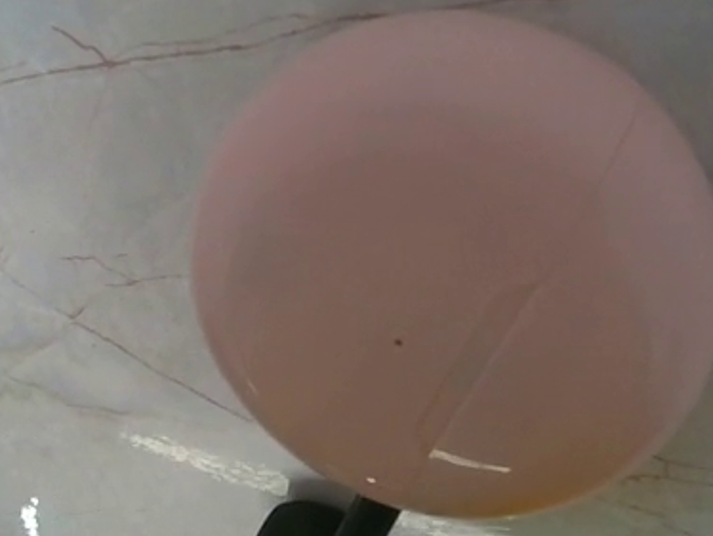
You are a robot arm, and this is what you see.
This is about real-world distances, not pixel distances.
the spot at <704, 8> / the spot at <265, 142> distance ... 3.8 cm
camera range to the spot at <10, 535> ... 14.0 cm
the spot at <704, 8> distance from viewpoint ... 6.6 cm
